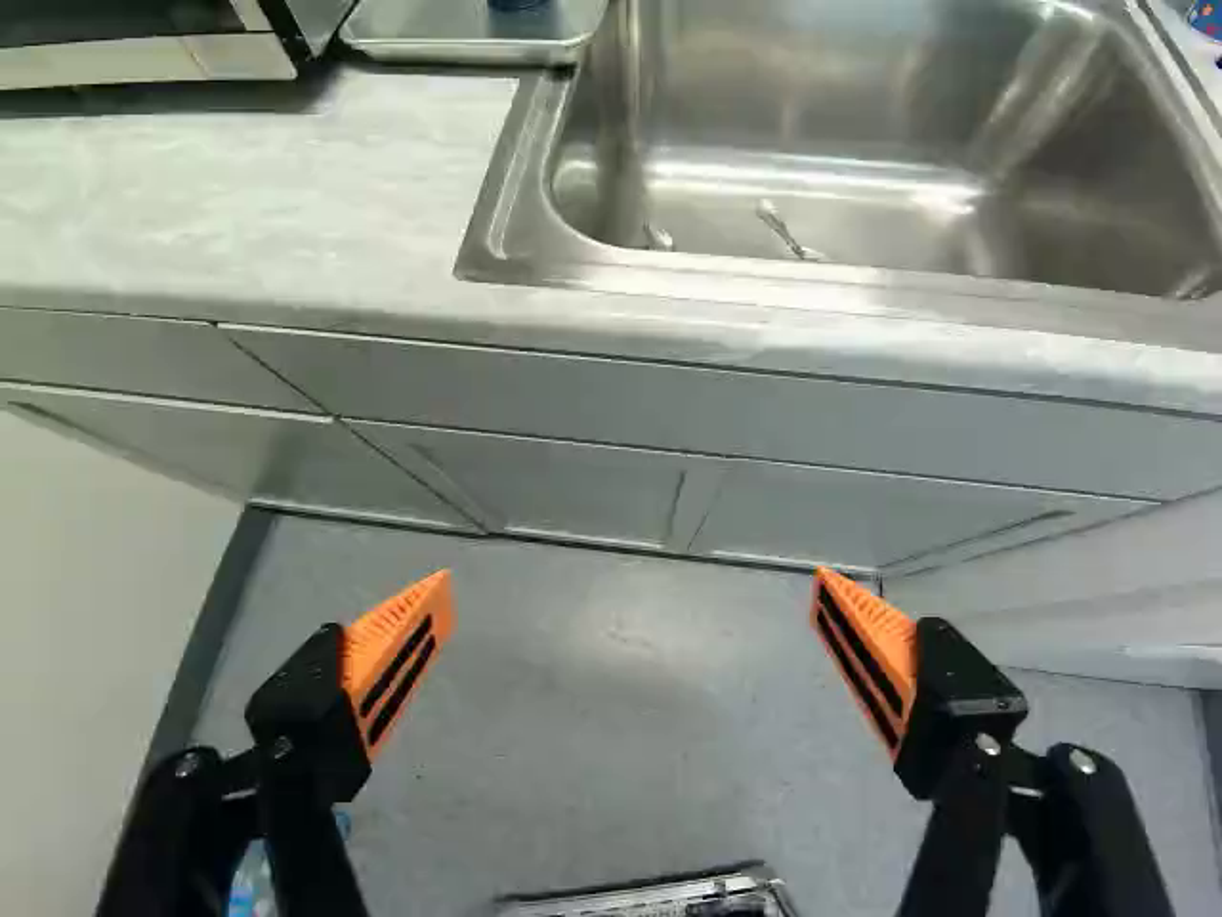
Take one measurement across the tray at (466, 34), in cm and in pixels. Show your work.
Real size ≈ 22.5 cm
Edges: (338, 34), (590, 34)
Size in the image = 590 - 338 = 252 px
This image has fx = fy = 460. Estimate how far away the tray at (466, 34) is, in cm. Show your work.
Depth = focal length * real size / size in the image = 460 * 22.5 / 252 = 41.1 cm
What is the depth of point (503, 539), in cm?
109.4
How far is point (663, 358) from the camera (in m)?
0.332
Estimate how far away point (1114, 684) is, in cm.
99.9
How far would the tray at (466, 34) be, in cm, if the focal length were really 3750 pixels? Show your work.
Depth = focal length * real size / size in the image = 3750 * 22.5 / 252 = 334.8 cm
